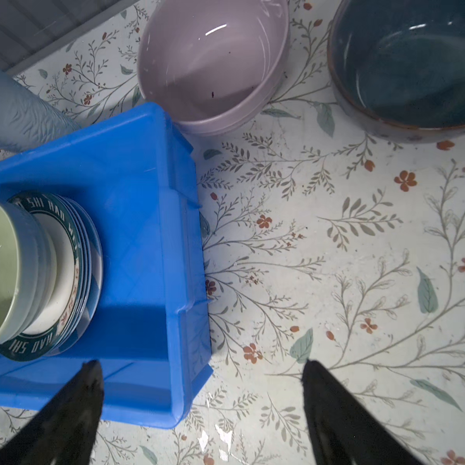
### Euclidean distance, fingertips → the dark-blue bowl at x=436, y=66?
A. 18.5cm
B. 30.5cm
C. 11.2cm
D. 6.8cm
B

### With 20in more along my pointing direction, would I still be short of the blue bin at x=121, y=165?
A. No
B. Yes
A

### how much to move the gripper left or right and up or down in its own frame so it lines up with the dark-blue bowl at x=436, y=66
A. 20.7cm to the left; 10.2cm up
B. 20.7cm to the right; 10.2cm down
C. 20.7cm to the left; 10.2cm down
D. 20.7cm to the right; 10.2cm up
D

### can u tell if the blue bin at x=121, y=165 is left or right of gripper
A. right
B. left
B

